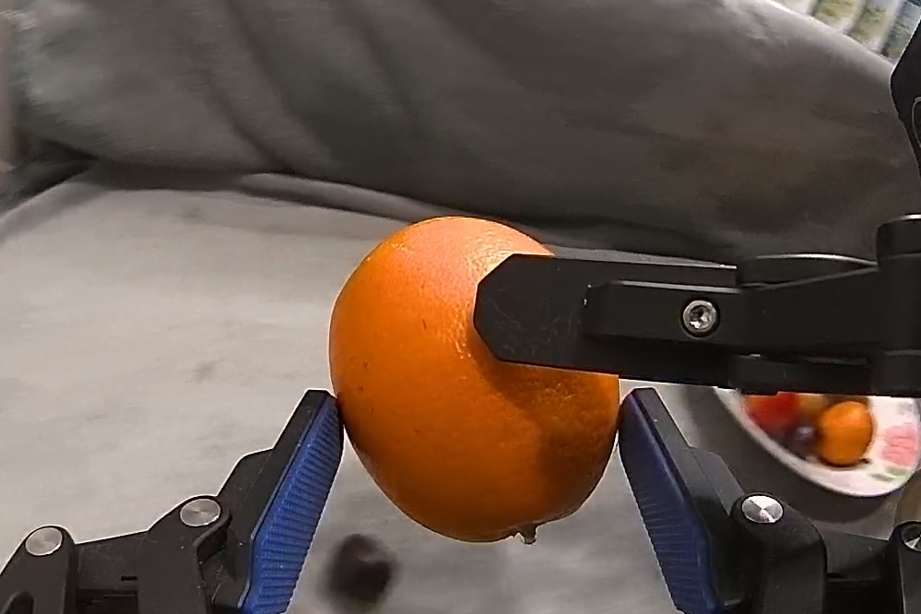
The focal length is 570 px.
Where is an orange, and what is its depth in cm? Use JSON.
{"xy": [454, 407], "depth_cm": 10.0}
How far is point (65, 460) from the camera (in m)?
0.172
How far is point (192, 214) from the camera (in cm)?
30.2
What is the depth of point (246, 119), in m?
0.308
